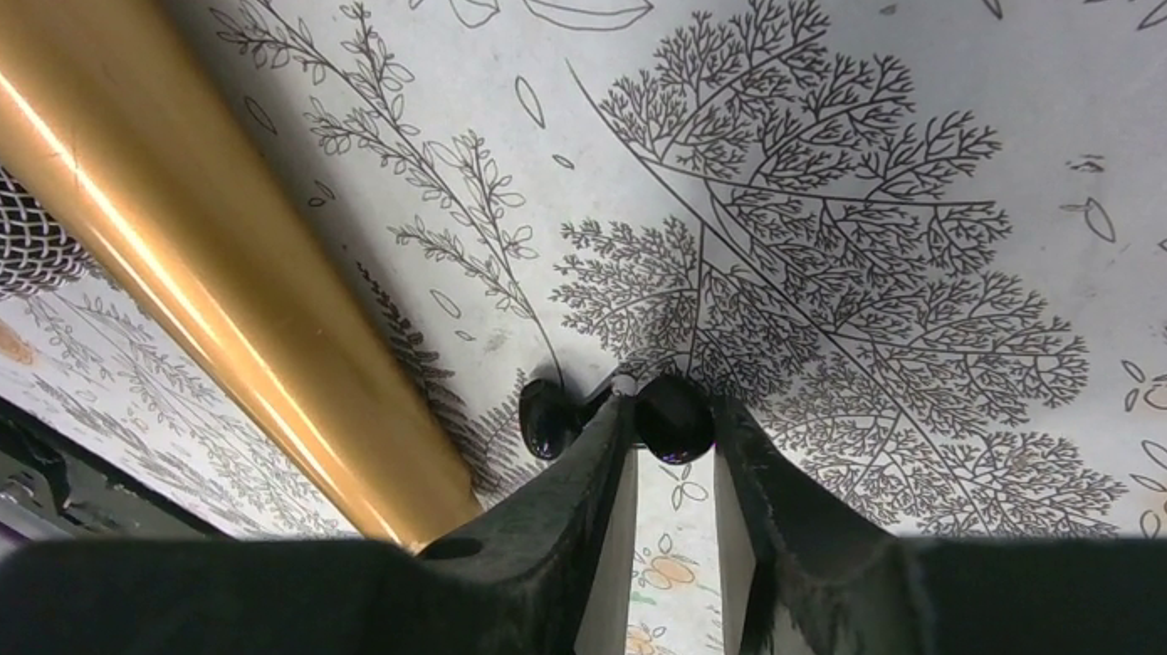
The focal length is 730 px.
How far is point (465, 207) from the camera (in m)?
0.140
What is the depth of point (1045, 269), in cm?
10.8
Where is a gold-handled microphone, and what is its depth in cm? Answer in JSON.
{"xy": [93, 106], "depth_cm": 11.1}
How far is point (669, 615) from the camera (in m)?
0.226
